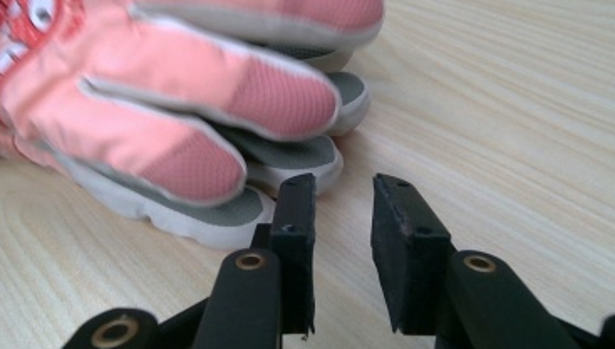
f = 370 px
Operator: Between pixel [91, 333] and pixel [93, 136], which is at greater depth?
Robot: pixel [93, 136]
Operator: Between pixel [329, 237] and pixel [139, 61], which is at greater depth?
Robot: pixel [329, 237]
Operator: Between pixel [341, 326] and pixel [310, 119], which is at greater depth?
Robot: pixel [341, 326]
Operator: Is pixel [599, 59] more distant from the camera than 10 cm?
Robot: yes
